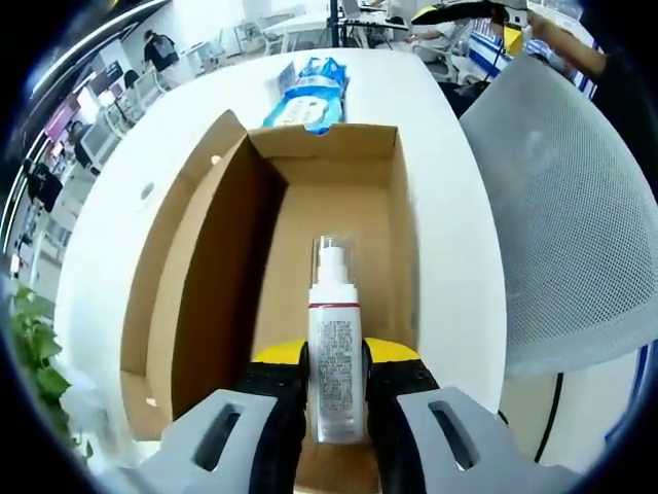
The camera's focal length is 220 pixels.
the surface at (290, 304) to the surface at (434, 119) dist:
384 millimetres
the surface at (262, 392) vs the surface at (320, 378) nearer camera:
The surface at (262, 392)
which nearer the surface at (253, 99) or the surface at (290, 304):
The surface at (290, 304)
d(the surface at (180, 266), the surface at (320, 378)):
148 millimetres
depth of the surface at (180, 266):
152 millimetres
